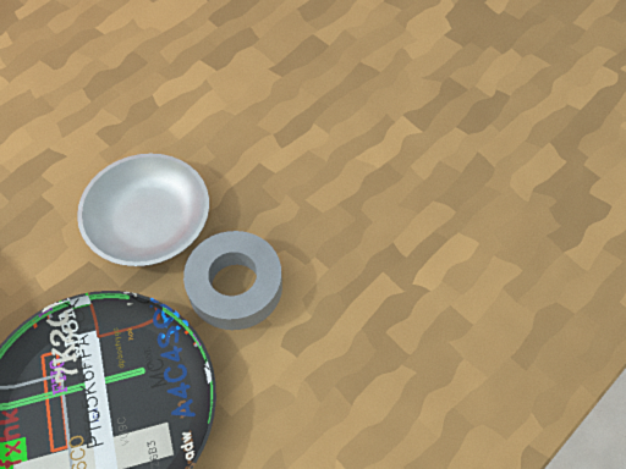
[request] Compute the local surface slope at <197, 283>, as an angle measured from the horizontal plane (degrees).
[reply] Approximately 0°
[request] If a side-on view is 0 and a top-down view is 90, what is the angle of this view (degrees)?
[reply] Approximately 61°
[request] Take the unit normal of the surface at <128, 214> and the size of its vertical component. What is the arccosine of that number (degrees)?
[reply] Approximately 0°
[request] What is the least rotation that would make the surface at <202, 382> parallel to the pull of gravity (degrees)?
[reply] Approximately 50°
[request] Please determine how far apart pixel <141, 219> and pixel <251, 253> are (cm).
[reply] Approximately 9 cm
